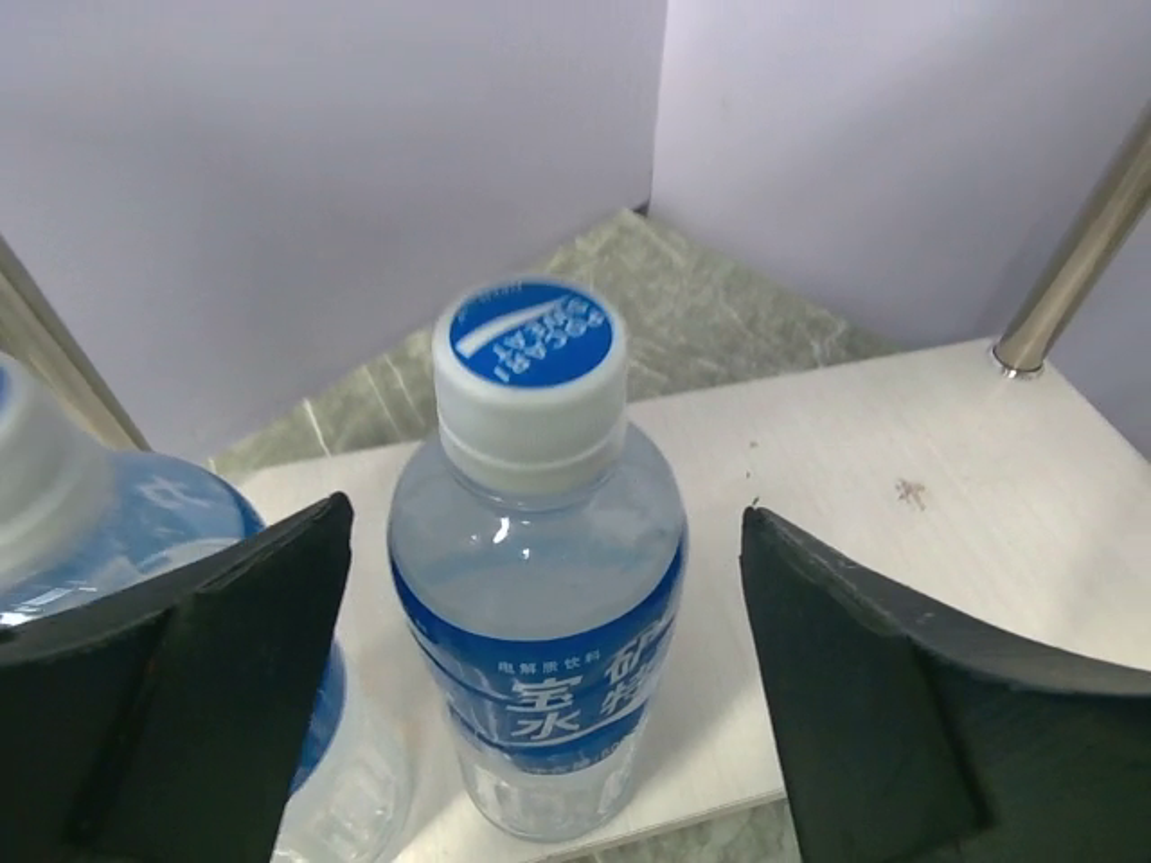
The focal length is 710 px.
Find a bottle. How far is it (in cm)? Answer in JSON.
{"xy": [536, 529], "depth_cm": 11.9}
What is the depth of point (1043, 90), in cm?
38.4
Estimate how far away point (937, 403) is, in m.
0.381
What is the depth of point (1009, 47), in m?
0.384
